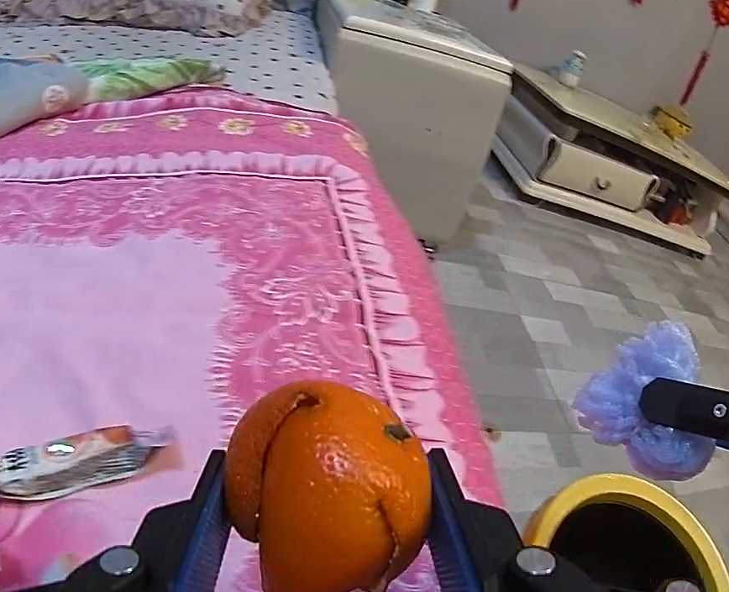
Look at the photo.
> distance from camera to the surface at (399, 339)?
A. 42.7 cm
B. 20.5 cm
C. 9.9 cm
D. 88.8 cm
A. 42.7 cm
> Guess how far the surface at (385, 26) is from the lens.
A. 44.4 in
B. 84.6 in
A. 44.4 in
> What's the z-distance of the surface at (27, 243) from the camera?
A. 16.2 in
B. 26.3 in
A. 16.2 in
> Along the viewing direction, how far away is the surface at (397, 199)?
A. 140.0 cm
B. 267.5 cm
A. 140.0 cm
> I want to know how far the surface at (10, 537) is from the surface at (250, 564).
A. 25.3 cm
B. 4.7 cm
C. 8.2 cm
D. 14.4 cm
D. 14.4 cm
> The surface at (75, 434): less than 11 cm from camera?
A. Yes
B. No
B. No
